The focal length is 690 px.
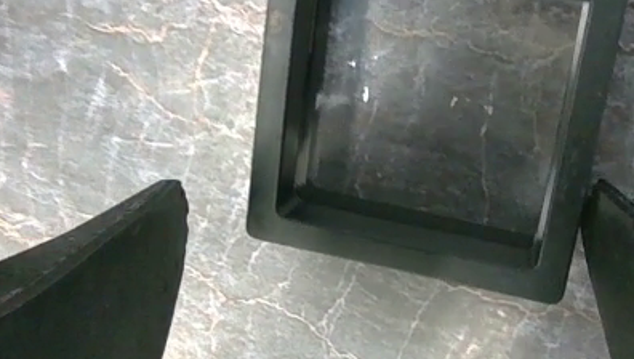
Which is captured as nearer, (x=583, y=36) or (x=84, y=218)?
(x=583, y=36)

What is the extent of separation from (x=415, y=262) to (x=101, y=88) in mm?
94

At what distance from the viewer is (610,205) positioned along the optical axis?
125mm

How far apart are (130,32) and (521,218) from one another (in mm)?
107

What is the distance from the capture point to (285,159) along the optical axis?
0.158m

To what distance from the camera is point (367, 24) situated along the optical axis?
156 mm

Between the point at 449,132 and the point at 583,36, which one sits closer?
the point at 583,36

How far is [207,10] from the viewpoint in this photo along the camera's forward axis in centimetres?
16.9

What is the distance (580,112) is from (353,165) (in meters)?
0.056

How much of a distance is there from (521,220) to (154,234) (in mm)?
80

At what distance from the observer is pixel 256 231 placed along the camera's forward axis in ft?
0.522

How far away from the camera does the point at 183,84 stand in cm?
17.7

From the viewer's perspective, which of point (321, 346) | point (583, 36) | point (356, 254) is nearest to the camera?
point (583, 36)

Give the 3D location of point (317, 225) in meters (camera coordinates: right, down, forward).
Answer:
(0.001, 0.010, 0.153)

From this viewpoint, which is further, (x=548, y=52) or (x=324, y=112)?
(x=324, y=112)

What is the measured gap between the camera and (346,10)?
15.6cm

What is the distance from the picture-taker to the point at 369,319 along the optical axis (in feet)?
0.579

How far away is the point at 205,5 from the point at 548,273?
0.331 feet

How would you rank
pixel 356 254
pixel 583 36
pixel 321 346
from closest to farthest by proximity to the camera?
pixel 583 36
pixel 356 254
pixel 321 346

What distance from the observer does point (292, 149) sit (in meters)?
0.161

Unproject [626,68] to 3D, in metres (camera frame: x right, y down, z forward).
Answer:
(0.065, -0.023, 0.139)

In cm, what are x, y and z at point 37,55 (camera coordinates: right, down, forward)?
(-7.4, -3.3, 18.9)

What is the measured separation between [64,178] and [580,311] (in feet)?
0.455
